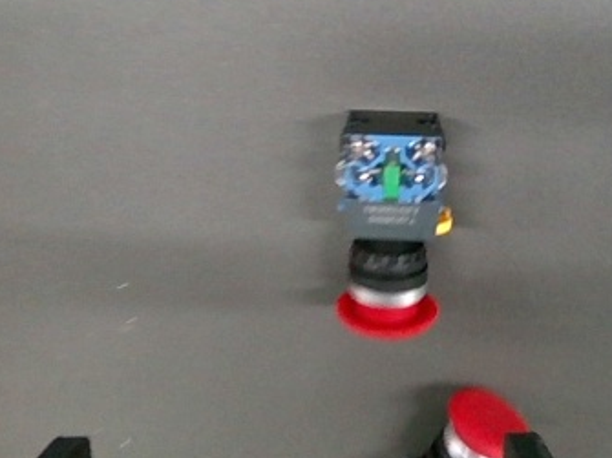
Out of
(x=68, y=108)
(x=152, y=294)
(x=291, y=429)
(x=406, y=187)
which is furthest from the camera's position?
(x=291, y=429)

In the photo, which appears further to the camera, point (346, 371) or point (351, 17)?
point (346, 371)

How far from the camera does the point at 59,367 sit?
324mm

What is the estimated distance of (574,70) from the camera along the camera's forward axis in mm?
245

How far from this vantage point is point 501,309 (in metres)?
0.289

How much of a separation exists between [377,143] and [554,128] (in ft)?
0.227

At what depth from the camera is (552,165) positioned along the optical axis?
26.0cm

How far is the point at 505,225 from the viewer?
27.3 centimetres

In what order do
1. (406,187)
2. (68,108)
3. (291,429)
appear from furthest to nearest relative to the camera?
(291,429) > (68,108) > (406,187)

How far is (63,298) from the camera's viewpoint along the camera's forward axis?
30.8cm

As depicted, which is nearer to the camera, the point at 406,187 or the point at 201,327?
the point at 406,187

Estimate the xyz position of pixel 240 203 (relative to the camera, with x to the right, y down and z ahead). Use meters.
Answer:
(-0.026, -0.010, 0.281)

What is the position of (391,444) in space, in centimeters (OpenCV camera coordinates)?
(4.0, 9.9, 32.6)

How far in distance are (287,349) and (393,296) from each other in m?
0.071

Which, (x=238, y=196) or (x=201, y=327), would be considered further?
(x=201, y=327)

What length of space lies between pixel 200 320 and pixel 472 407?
12.1 centimetres

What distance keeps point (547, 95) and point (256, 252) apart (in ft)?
0.419

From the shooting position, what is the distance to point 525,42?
0.242 m

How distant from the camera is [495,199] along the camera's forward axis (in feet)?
0.883

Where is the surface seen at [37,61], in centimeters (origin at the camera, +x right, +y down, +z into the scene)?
(-9.8, -6.2, 26.3)

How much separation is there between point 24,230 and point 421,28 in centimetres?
17.8

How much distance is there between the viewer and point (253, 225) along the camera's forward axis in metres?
0.284

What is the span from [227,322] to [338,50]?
0.125 metres
